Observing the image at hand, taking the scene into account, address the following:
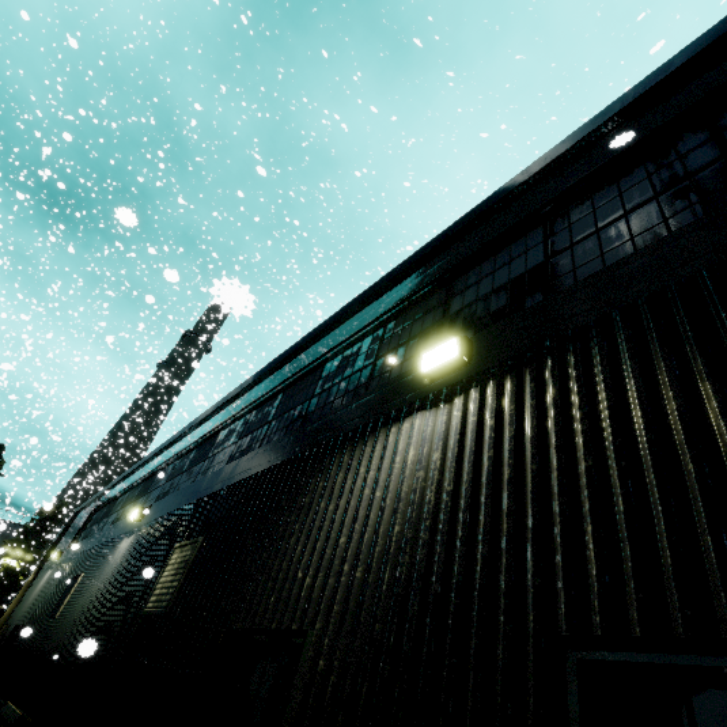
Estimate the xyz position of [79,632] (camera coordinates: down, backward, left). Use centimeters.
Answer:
(497, -810, 521)

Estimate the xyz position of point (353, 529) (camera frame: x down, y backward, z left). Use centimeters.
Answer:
(139, -358, 7)

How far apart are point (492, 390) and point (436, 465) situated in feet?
2.35

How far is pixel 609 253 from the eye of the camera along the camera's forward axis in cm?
344

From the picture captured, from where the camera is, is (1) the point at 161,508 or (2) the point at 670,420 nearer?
(2) the point at 670,420

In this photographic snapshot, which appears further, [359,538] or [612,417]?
[359,538]

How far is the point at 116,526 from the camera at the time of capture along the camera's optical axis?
11473mm

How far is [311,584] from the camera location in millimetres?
3557

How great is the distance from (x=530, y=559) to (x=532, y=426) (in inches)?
34.1

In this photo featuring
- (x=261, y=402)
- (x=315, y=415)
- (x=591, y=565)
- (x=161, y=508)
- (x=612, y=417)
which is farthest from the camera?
(x=161, y=508)

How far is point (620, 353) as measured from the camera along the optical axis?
8.46ft

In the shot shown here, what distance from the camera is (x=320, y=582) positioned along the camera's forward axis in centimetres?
349

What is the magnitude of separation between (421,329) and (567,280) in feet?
6.17

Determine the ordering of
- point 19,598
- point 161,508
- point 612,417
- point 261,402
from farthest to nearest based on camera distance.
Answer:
1. point 19,598
2. point 161,508
3. point 261,402
4. point 612,417

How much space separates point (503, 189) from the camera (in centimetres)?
506

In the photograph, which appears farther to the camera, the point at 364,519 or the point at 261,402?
the point at 261,402

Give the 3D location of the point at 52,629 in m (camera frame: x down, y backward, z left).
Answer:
(6.03, -9.95, 6.99)

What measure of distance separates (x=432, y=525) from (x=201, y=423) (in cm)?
910

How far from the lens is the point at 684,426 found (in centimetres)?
203

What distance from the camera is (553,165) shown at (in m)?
4.65

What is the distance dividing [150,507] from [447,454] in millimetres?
8839

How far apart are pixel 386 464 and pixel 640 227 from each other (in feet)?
9.20

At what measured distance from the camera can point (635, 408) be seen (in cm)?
228
